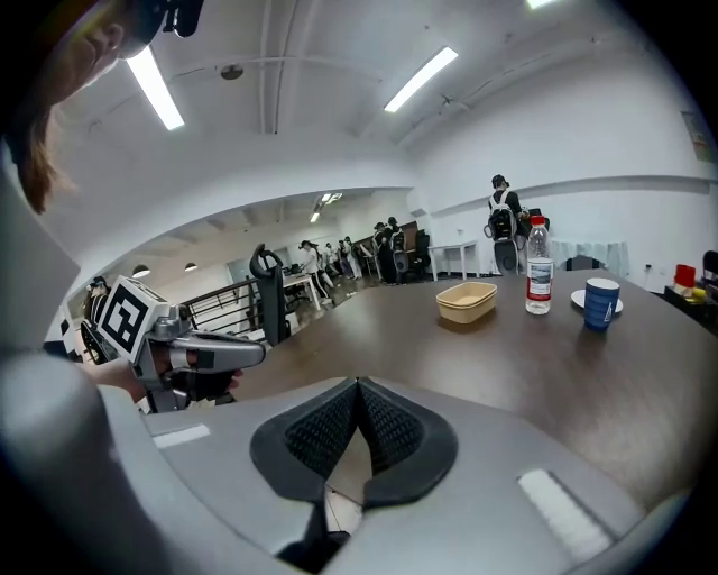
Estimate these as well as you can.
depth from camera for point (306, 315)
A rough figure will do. Looking through the camera, point (306, 315) is about 3.42 m away.
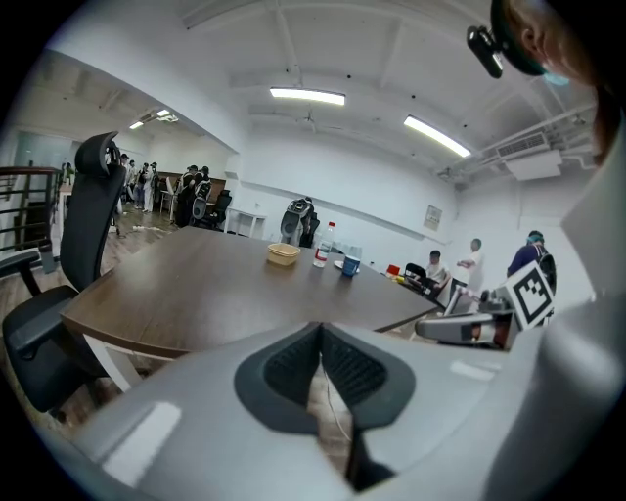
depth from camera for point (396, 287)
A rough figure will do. Looking through the camera, point (396, 287) is about 0.76 m away.
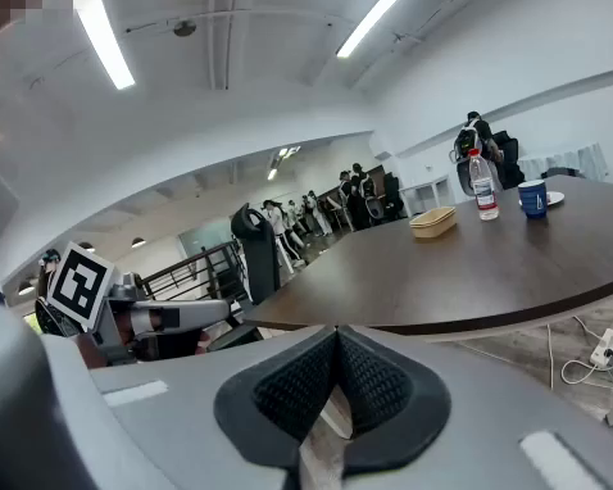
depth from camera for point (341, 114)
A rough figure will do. Looking through the camera, point (341, 114) is about 3.37 m away.
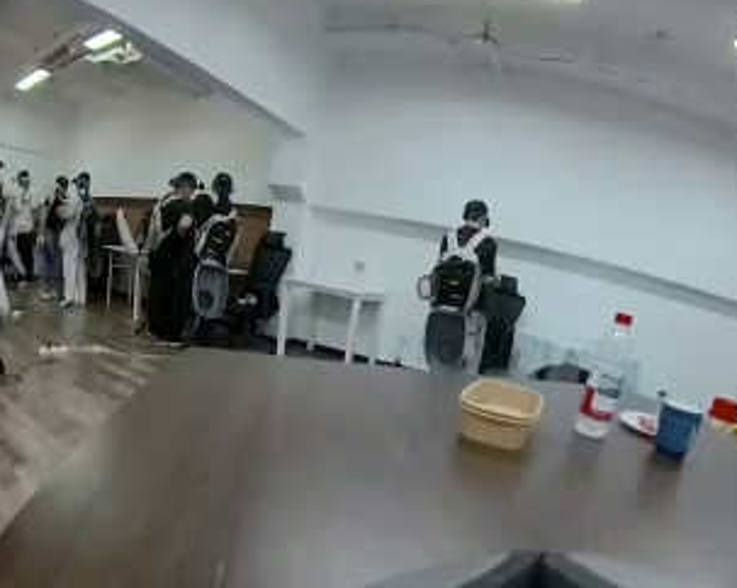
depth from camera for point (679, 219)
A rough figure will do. Looking through the camera, point (679, 219) is about 2.60 m away.
